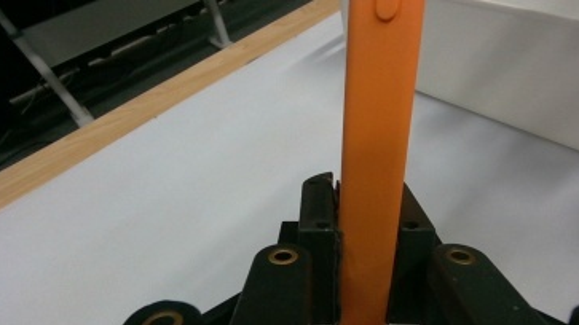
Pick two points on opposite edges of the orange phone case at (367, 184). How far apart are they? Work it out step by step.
Real size ≈ 1.3 cm
Endpoints: (341, 182), (402, 187)
Size in the image = √((402 - 341)² + (187 - 182)²) = 61 px
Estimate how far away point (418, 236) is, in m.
0.08
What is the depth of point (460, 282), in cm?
6.5
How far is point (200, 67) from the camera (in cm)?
46.1
